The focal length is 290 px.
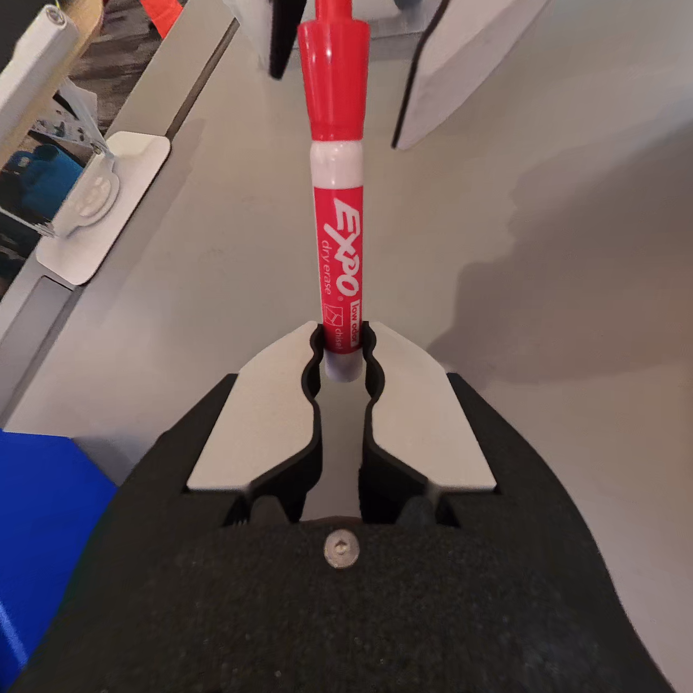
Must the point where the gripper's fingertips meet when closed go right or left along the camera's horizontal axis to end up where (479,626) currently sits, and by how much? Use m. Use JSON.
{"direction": "right", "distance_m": 0.020}

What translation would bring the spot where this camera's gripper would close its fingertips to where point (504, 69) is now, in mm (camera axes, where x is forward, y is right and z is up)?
(95, 131, 217)

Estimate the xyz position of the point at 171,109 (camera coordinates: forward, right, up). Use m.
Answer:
(0.410, -0.247, 0.333)

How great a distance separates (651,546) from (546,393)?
7.9cm

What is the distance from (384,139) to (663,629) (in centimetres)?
35.5

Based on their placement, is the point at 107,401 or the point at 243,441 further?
the point at 107,401

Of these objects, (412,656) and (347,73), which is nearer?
(412,656)

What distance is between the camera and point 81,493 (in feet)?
0.729

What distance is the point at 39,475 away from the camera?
218mm

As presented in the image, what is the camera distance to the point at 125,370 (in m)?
0.295

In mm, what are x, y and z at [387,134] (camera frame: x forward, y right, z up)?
(262, 37, 191)

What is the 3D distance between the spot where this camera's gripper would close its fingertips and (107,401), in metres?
0.289

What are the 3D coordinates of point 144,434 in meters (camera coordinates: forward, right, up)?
(0.264, -0.183, -0.080)

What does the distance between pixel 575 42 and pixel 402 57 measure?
143 millimetres

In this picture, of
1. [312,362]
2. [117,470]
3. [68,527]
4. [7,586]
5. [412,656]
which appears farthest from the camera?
[117,470]

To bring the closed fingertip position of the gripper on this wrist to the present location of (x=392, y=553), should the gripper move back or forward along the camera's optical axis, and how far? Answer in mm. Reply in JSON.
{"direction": "back", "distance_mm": 95}

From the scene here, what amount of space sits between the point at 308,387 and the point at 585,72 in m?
0.308

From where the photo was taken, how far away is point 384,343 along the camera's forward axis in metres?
0.109

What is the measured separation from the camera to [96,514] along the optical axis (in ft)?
0.688

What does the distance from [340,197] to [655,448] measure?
19.2cm

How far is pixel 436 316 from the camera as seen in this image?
0.202 meters

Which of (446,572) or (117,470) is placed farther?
(117,470)

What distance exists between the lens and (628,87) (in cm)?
19.9

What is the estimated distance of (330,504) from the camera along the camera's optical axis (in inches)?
7.55

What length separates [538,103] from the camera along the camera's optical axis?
0.719 feet

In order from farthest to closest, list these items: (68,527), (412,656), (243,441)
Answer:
(68,527)
(243,441)
(412,656)

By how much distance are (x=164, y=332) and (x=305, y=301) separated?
15.8 cm
